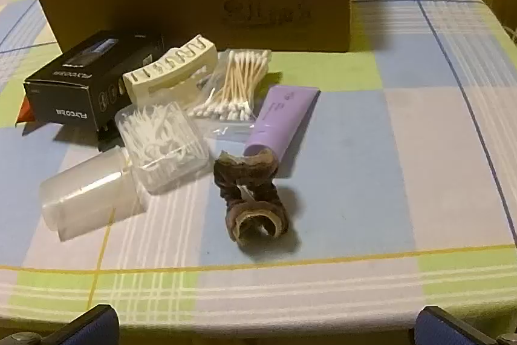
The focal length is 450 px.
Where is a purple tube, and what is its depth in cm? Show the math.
Location: (286, 105)
Endpoints: (260, 110), (295, 130)
Span in the image = sqrt((295 - 260)**2 + (130 - 110)**2) = 40 px
Real span ~ 3.3 cm
Depth = focal length * real span / span in the image = 450 * 3.3 / 40 = 37.1 cm
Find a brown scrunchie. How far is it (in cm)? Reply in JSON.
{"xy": [260, 212], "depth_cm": 27.6}
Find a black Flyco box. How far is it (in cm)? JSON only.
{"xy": [78, 89], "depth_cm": 34.3}
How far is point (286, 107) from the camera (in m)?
0.36
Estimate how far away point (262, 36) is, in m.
0.44
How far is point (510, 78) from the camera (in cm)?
38.7
